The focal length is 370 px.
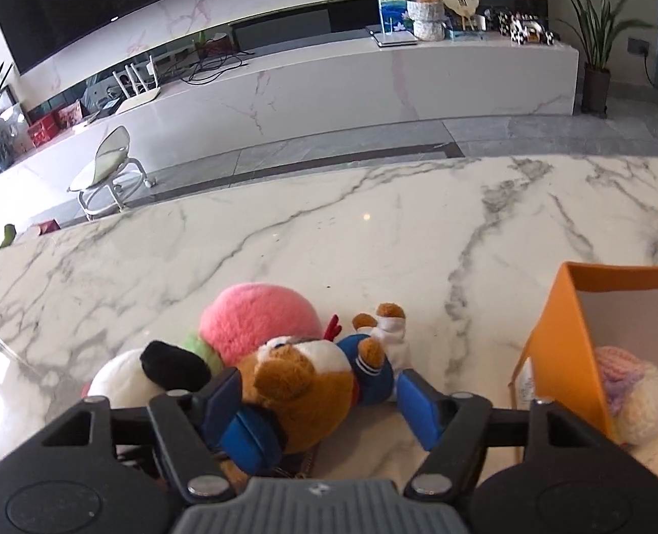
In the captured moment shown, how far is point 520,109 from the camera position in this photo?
1.275 m

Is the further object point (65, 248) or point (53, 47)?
point (53, 47)

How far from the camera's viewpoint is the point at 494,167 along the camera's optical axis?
39.0cm

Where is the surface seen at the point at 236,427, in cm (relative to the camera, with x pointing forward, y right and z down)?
(14.8, -3.9, 6.8)

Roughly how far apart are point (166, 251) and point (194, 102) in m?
1.106

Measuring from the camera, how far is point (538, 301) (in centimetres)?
26.2

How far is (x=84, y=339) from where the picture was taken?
315 millimetres

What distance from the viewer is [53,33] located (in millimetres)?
1050

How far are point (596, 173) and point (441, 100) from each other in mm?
1049

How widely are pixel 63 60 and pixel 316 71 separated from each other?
120.2 centimetres

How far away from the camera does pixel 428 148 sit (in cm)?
120.0

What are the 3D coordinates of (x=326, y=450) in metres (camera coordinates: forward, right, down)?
(0.215, -0.001, 0.112)

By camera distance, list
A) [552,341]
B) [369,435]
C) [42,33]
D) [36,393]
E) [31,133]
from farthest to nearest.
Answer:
[31,133] → [42,33] → [36,393] → [369,435] → [552,341]

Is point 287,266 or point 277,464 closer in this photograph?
point 277,464

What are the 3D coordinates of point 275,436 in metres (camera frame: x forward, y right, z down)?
(0.150, -0.023, 0.072)

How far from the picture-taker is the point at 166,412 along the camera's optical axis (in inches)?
3.13

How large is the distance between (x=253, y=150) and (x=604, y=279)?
1.382m

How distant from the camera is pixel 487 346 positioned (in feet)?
0.804

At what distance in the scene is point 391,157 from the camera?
119.4 centimetres

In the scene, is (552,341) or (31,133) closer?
(552,341)

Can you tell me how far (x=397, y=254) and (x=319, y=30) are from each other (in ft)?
4.573

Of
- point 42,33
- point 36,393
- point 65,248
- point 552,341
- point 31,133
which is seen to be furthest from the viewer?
point 31,133

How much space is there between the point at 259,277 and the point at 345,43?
1.300 m
